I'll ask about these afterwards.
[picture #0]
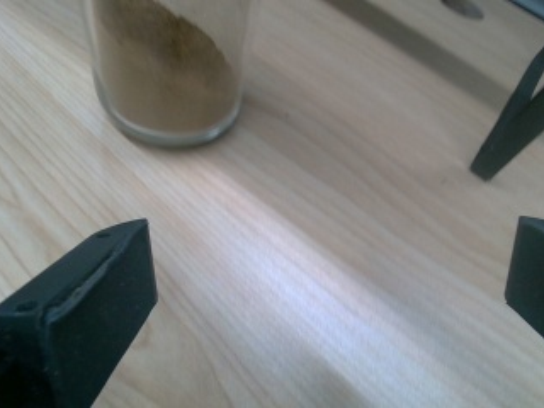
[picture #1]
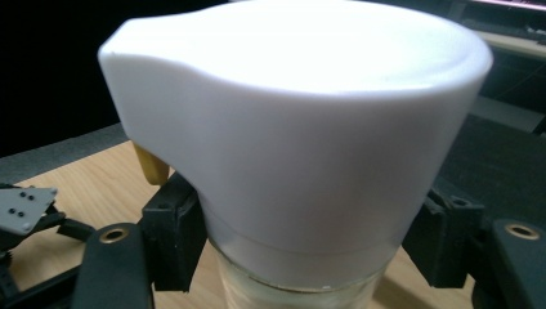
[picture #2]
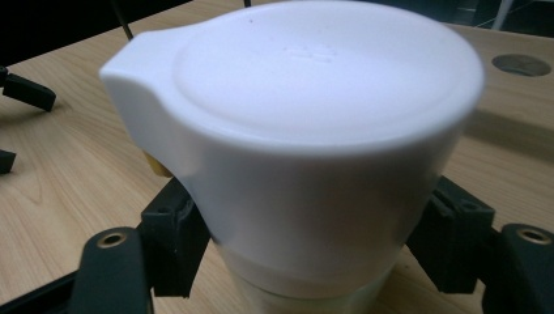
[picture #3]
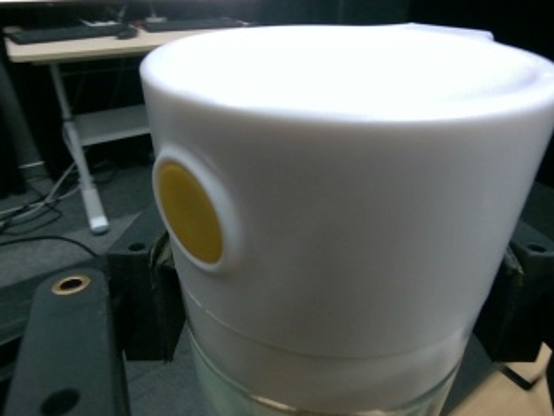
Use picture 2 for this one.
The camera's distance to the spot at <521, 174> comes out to 7.0 inches.
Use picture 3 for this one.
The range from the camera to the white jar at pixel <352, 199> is 1.8 inches.
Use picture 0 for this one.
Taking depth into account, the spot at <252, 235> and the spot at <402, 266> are 3.2 inches apart.
